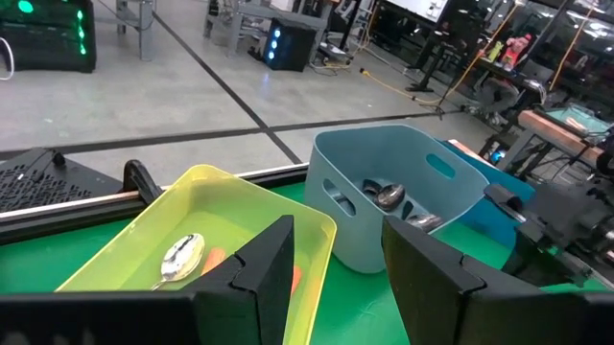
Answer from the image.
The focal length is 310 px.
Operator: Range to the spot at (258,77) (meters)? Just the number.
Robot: 2.96
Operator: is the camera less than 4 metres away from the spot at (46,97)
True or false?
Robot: True
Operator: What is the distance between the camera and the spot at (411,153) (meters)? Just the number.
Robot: 0.56
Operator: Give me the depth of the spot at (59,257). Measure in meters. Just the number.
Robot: 0.30
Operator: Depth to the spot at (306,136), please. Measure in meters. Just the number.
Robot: 2.34
